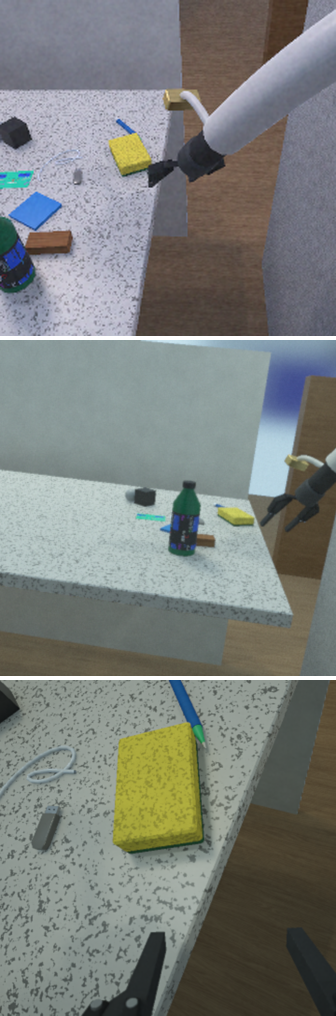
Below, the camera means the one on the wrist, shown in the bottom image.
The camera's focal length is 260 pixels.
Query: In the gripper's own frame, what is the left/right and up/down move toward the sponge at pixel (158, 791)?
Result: Move 5.2 centimeters left and 9.1 centimeters up.
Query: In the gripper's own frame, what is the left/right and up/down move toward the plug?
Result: Move 17.0 centimeters left and 5.4 centimeters up.
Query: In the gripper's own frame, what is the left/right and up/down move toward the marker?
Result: Move 3.1 centimeters left and 16.7 centimeters up.
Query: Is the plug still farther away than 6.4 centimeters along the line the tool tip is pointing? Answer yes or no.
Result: yes
